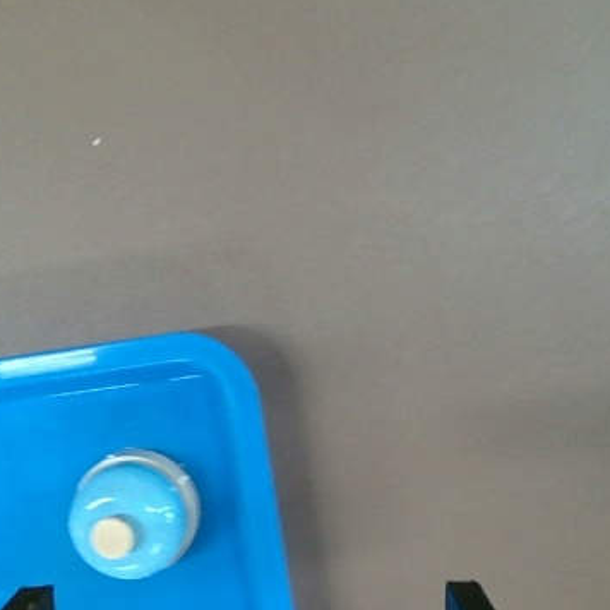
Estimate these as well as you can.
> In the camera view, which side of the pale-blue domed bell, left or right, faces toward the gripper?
right
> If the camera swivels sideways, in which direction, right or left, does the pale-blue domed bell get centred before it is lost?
left
